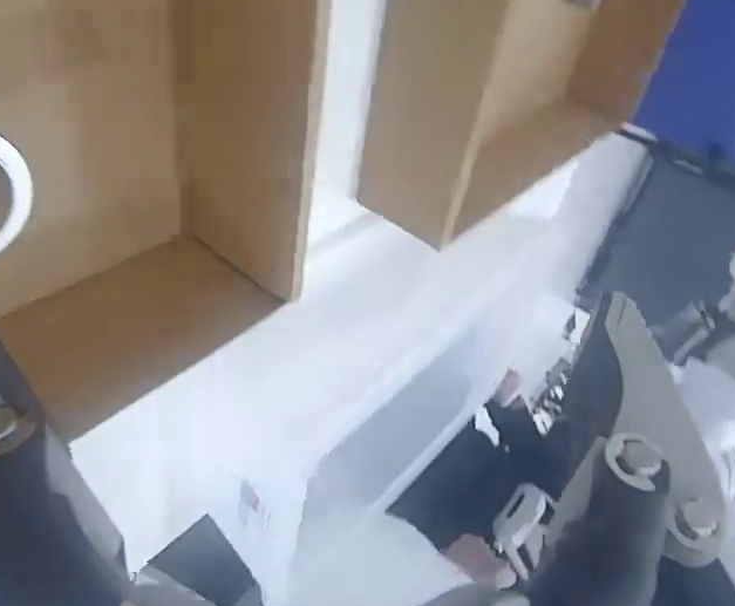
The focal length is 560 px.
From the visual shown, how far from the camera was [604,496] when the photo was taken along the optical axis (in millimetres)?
79

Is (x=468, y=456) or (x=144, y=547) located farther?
(x=468, y=456)

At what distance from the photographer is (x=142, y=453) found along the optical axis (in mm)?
321

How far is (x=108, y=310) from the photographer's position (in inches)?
8.34

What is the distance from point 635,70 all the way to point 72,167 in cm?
49.5

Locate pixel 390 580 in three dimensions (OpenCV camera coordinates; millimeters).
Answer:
(23, 274, 568)

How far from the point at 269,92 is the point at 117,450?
0.718 ft

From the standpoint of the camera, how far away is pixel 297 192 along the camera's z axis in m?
0.196

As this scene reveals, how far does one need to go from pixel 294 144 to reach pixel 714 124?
48.92 inches

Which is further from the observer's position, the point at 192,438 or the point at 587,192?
the point at 587,192

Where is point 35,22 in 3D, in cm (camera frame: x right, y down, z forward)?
(-10.0, -8.4, 15.4)

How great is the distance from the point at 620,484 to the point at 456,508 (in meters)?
1.419

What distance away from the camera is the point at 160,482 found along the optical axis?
353mm

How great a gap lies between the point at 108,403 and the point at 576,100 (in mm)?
517

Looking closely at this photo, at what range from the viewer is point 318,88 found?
0.174 m

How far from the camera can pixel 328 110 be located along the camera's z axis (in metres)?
0.292

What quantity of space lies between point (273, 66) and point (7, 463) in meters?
0.144

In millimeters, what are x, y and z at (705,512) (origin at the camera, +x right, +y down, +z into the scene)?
(49, 30, 85)

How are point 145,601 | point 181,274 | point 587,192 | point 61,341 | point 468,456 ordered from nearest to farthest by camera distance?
point 145,601 < point 61,341 < point 181,274 < point 468,456 < point 587,192

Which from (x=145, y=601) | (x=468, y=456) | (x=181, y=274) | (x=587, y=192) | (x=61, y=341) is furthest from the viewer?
(x=587, y=192)

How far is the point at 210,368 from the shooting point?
33.1cm

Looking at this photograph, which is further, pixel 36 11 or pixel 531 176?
pixel 531 176

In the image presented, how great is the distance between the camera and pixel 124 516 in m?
0.341
